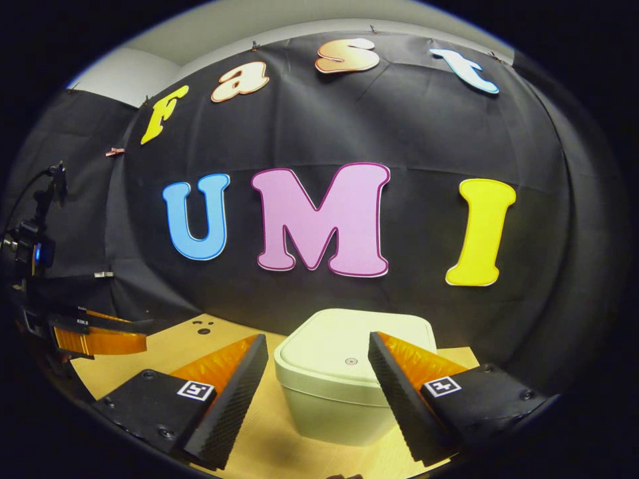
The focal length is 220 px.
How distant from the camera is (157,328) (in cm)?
63.3

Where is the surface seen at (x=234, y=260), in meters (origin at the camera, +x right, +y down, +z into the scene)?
(-0.254, 0.070, 0.605)

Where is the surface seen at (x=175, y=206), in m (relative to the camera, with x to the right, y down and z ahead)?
(-0.479, -0.130, 0.592)

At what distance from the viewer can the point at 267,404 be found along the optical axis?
1.094ft

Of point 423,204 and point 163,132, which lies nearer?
point 423,204

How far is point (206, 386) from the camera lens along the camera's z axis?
0.060m

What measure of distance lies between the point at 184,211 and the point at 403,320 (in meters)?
0.690

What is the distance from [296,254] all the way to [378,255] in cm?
20.2

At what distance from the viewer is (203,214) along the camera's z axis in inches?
23.12

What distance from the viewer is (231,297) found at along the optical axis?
2.170 feet

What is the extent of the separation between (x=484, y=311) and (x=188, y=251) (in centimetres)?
94.8

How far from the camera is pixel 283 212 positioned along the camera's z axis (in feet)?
1.698

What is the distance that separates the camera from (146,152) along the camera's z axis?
0.583 meters

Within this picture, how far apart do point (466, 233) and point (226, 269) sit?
0.675 meters

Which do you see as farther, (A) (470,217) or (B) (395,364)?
(A) (470,217)

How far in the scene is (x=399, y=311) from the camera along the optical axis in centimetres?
51.2

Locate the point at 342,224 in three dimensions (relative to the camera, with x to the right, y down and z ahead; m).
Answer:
(0.052, -0.039, 0.484)

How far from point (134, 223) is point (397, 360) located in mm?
1057

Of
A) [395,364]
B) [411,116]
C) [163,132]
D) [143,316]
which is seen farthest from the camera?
[143,316]

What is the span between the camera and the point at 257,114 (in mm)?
488

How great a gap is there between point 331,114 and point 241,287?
0.618 metres

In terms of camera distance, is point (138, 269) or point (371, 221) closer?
point (371, 221)

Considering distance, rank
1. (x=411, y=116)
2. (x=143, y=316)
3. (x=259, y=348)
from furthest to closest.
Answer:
1. (x=143, y=316)
2. (x=411, y=116)
3. (x=259, y=348)
